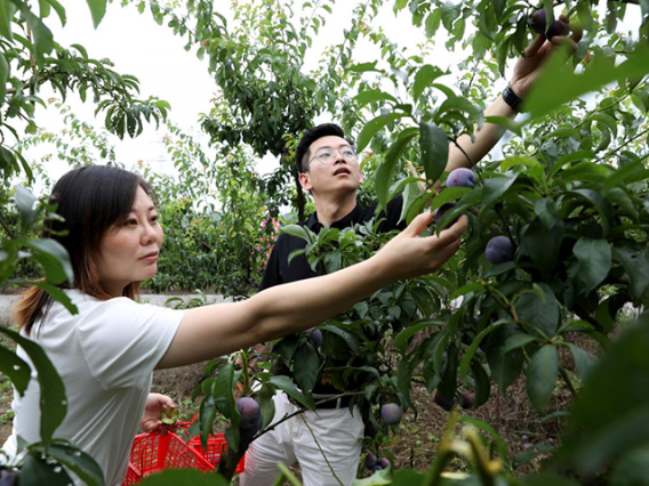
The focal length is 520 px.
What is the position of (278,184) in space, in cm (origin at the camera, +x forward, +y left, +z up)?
(405, 36, 46)

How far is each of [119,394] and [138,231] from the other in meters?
0.37

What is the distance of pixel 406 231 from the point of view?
3.10 ft

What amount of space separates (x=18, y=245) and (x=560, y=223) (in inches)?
23.1

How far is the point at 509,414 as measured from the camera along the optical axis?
10.1 feet

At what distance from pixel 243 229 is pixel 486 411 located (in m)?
2.27

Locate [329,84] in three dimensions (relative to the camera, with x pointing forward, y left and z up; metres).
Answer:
(3.47, -0.03, 1.06)

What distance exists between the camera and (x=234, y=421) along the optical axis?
3.17 feet

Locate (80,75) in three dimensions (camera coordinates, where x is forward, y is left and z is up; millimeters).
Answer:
(1868, 885, 607)

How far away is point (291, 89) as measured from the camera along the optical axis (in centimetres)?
376

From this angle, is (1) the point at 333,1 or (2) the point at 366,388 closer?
(2) the point at 366,388

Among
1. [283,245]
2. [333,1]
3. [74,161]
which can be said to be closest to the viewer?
[283,245]

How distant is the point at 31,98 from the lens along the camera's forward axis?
1544 mm

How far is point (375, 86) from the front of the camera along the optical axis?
366cm

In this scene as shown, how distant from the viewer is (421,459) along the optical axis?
2.94 metres

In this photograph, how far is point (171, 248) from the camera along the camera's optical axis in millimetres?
4849

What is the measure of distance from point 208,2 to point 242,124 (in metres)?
1.11

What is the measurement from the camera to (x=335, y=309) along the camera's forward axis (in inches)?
39.7

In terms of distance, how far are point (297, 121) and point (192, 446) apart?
8.34 ft

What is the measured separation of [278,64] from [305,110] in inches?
15.3

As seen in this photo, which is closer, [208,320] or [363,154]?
[208,320]

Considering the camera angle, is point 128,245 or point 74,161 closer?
point 128,245

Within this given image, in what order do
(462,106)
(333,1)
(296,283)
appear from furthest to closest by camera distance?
(333,1), (296,283), (462,106)
